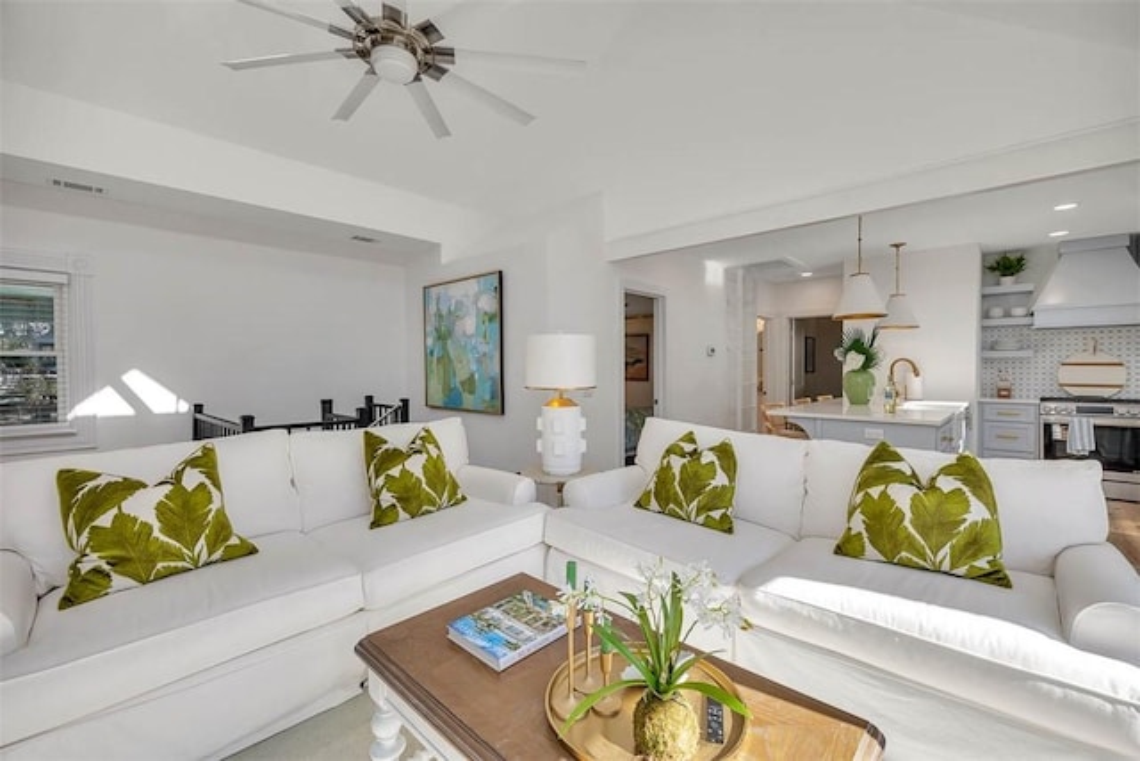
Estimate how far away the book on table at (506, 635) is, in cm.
141.8
